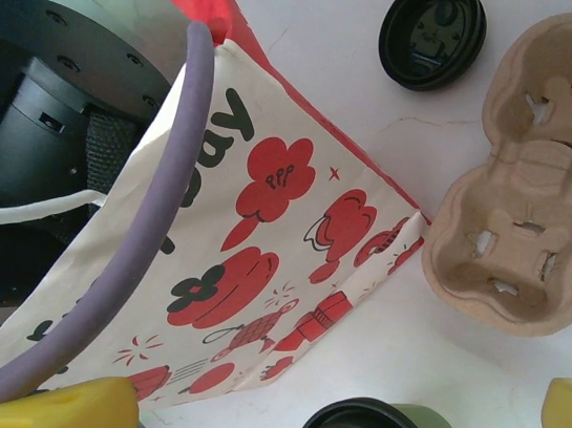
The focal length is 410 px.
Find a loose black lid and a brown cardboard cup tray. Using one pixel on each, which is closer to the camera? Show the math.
Loose black lid: pixel (432, 40), depth ≈ 35.7 cm
Brown cardboard cup tray: pixel (522, 226), depth ≈ 30.6 cm
Compare the depths: 30.6 < 35.7
Answer: brown cardboard cup tray
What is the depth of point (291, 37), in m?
0.478
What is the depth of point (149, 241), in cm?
10.4
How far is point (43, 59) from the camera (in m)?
0.119
